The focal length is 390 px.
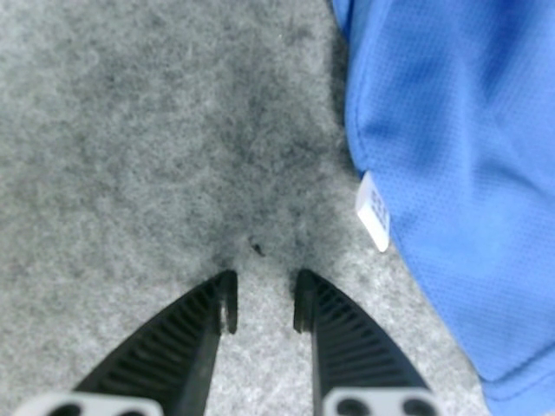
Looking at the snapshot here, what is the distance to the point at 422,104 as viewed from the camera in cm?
11.1

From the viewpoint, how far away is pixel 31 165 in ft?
0.37

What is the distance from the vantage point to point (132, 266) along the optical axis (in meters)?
0.12

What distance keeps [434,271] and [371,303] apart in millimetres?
21

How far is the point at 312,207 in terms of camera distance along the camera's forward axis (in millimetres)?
117

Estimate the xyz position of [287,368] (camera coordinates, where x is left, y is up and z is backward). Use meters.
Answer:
(-0.001, -0.051, -0.123)

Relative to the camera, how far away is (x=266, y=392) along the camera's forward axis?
0.12m

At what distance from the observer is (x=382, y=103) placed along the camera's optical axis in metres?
0.11

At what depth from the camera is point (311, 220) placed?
118 mm

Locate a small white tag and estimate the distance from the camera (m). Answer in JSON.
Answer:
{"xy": [373, 211], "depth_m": 0.106}

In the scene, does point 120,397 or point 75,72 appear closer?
point 120,397

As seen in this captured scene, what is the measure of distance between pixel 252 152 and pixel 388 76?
0.146 feet

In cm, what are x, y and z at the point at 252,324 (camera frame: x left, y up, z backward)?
(1.0, -3.6, -12.1)

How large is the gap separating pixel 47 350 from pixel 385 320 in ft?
0.34

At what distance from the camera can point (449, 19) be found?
0.11 meters

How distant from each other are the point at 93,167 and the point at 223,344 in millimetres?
66

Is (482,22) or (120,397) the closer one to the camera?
(120,397)
